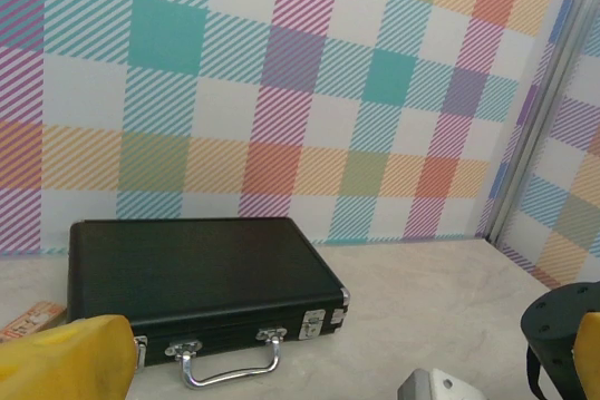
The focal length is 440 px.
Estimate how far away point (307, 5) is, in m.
0.627
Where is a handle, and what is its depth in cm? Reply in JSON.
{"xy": [186, 351], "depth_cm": 43.3}
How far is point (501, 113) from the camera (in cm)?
90.2
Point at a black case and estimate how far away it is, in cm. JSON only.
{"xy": [212, 281], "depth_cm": 49.0}
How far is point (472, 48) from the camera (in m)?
0.799
